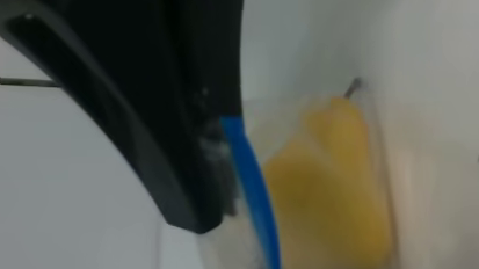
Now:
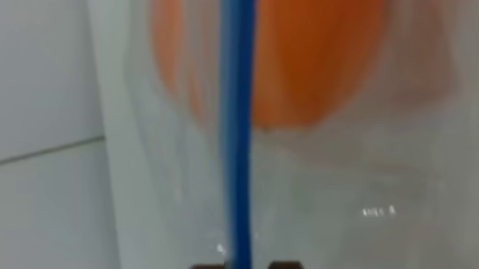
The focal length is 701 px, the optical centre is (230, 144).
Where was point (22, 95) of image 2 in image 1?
out of view
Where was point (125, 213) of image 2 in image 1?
out of view
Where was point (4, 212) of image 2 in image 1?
out of view
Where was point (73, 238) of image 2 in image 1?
out of view
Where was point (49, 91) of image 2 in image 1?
out of view
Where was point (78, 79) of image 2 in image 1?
out of view
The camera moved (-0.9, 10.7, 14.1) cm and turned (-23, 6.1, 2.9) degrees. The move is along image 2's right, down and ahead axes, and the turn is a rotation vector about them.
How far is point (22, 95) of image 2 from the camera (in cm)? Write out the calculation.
Same point in image 1: out of view, so can't triangulate
Estimated depth ≈ 51.0 cm
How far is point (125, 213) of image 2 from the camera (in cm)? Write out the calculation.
Same point in image 1: out of view, so can't triangulate
Estimated depth ≈ 52.4 cm
